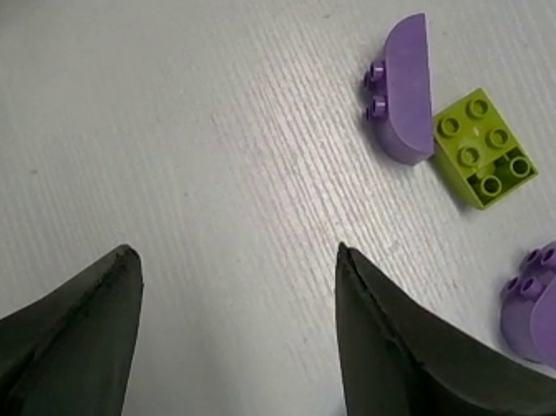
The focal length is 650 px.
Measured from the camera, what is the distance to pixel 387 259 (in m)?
0.31

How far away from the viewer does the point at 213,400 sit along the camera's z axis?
29.5 centimetres

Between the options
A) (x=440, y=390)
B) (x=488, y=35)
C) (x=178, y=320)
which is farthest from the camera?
(x=488, y=35)

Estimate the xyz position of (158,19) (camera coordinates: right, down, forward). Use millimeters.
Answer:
(-58, -92, 312)

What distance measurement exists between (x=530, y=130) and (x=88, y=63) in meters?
0.21

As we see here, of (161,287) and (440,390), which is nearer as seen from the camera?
(440,390)

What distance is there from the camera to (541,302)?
276 millimetres

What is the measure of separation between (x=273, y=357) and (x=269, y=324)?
0.59 inches

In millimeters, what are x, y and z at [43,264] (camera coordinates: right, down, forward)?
(-108, 26, 297)

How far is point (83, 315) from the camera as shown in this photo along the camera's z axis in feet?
0.34

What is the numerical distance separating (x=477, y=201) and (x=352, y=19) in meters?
0.11

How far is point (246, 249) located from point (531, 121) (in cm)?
15.2

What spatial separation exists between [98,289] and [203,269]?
0.19m

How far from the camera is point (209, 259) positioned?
301mm

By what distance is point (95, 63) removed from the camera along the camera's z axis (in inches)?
12.11

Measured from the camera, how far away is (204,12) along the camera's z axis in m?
0.31

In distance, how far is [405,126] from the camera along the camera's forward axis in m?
0.28

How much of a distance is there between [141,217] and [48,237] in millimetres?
44

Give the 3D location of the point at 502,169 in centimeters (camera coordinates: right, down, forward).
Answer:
(10.1, -1.7, 29.5)

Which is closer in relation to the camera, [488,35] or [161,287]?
[161,287]

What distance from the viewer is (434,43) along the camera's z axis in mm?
318

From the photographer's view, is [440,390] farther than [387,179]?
No

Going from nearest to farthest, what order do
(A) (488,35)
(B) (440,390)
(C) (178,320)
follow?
(B) (440,390) < (C) (178,320) < (A) (488,35)
